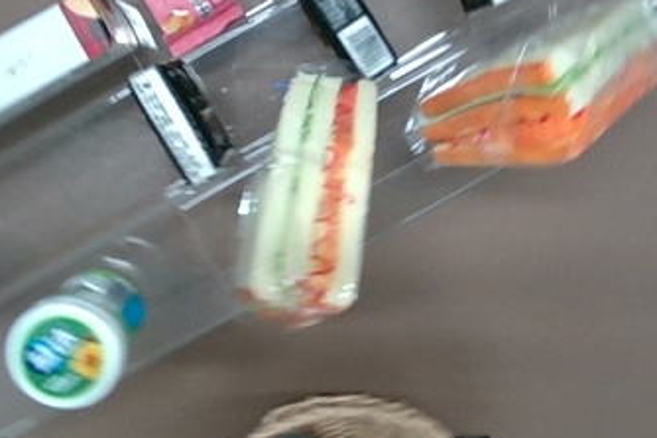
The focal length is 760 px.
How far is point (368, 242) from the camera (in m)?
0.606
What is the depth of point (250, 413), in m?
0.623
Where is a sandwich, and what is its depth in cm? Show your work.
Location: (307, 205)
Edges: (255, 193), (366, 206)
Size in pixels = √((366 - 255)² + (206 - 193)²) = 112 px
Actual size ≈ 5.7 cm
Depth = focal length · actual size / size in pixels = 760 · 5.7 / 112 = 38.7 cm
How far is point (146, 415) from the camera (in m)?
0.624
